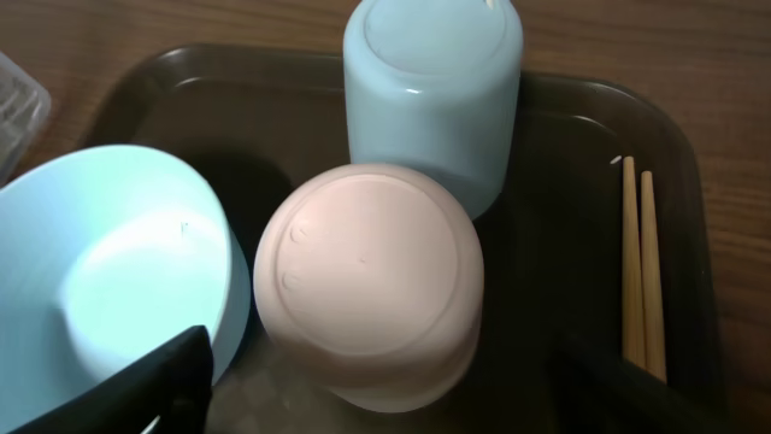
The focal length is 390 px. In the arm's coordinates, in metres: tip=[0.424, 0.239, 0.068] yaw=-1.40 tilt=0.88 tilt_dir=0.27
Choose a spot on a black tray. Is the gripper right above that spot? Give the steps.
Black tray: pixel (236, 107)
Where the gripper would land: (381, 358)
Gap right in the picture ≈ -0.092 m
Gap up in the picture ≈ 0.141 m
Picture right, in the arm's axes = (cos(yaw), sin(yaw)) = (cos(-1.40), sin(-1.40)) = (0.170, -0.985)
Picture up, in the arm's axes = (-sin(yaw), cos(yaw)) = (0.985, 0.170)
Move = gap right × picture right + gap up × picture up = -0.092 × (0.170, -0.985) + 0.141 × (0.985, 0.170) = (0.123, 0.115) m
Goal = tip + move = (0.424, 0.239) + (0.123, 0.115) = (0.547, 0.354) m
Length of the move = √(0.123² + 0.115²) = 0.168 m
Lined up (within 0.02 m)? 0.168 ≥ 0.02, so no
